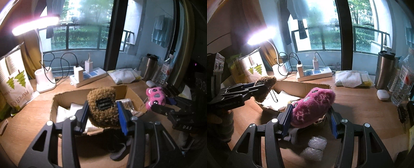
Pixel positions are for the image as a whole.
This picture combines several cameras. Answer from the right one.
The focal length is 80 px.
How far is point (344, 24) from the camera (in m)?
0.307
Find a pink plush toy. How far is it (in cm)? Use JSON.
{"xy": [311, 106], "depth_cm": 9.6}
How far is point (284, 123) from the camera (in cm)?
7.5
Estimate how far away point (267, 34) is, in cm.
27.2
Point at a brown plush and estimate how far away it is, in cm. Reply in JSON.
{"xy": [263, 88], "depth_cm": 15.4}
